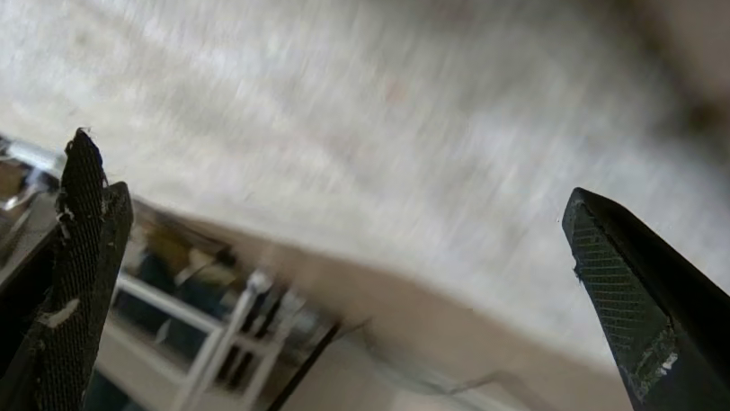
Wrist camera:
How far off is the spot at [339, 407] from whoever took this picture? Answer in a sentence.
Its depth is about 2.61 meters.

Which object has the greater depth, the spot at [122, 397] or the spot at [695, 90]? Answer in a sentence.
I think the spot at [122, 397].

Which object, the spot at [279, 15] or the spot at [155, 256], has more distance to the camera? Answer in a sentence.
That's the spot at [155, 256].

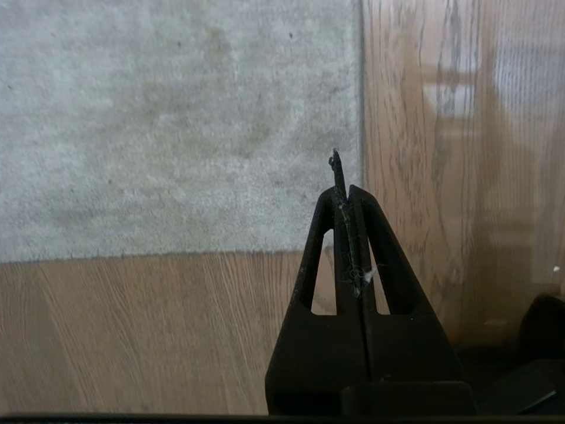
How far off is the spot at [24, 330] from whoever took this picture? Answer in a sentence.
Its depth is about 0.66 meters.

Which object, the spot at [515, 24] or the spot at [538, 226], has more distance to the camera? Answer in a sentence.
That's the spot at [538, 226].

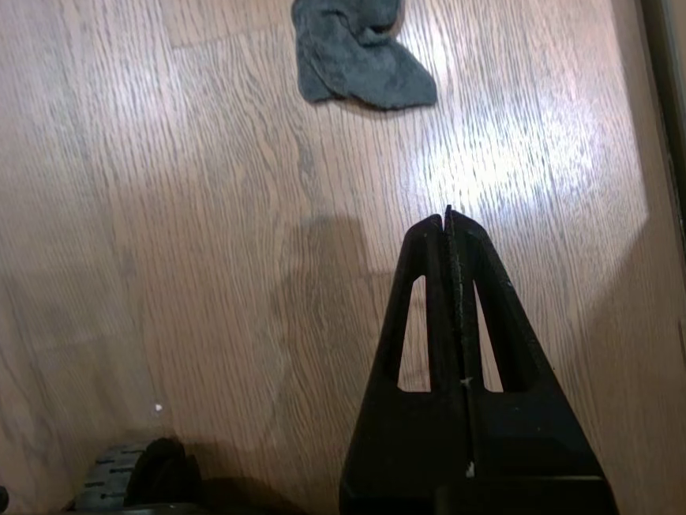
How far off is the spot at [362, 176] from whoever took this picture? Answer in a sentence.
Its depth is about 0.57 meters.

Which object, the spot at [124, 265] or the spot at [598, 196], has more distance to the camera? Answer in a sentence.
That's the spot at [124, 265].

